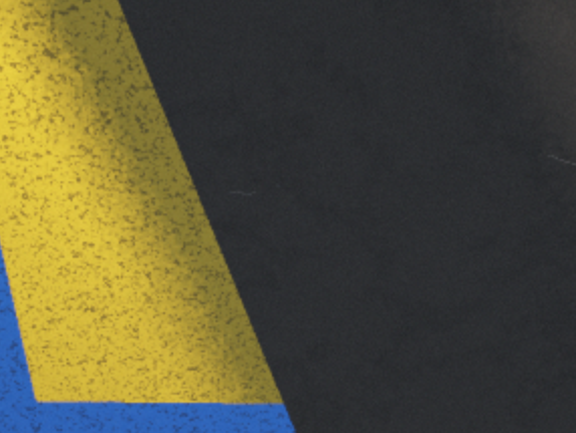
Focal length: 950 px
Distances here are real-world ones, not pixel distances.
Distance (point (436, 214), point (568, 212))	6.0 centimetres
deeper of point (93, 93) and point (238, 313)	point (238, 313)
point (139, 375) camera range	49.2 centimetres
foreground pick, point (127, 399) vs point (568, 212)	point (568, 212)
